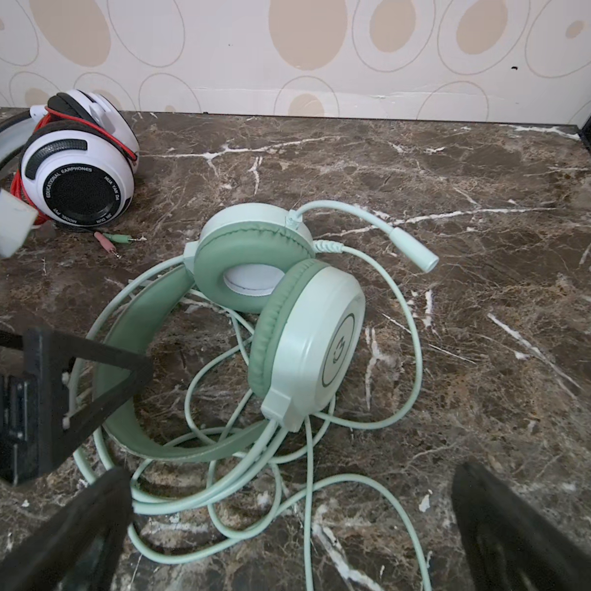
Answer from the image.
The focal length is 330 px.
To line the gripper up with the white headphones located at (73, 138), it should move 8.0 inches to the left and 2.7 inches up.
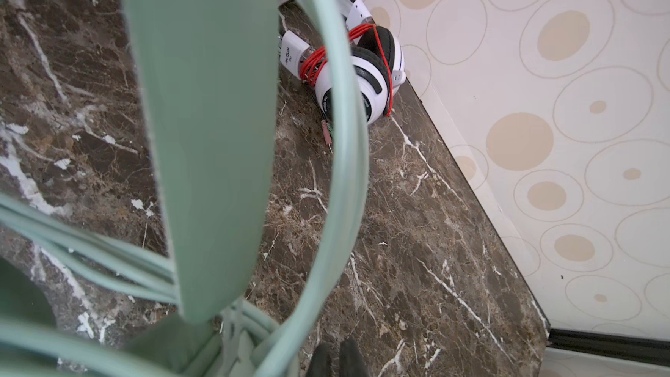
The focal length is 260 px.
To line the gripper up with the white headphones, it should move 2.4 inches to the right and 4.7 inches up.
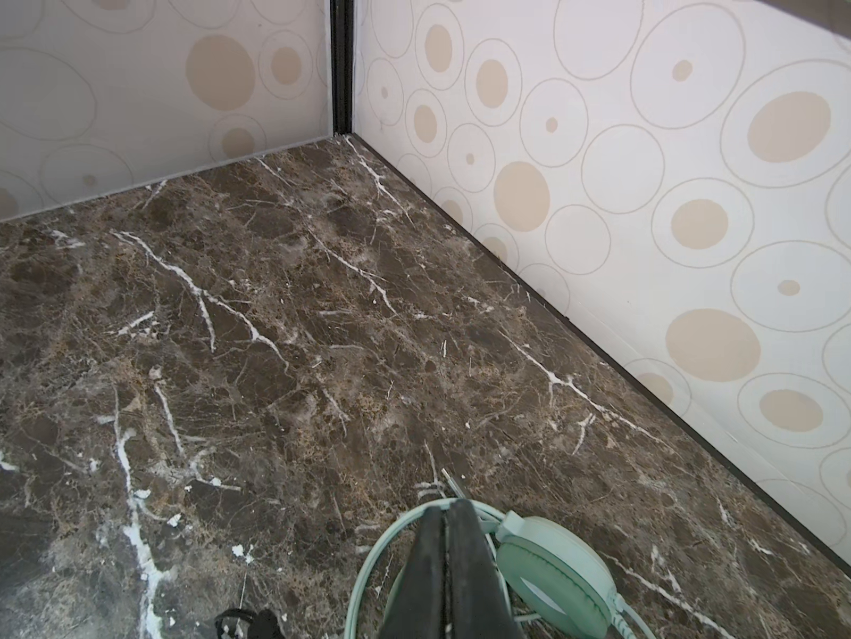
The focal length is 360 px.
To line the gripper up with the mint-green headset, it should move 3.3 inches to the right and 8.2 inches down.
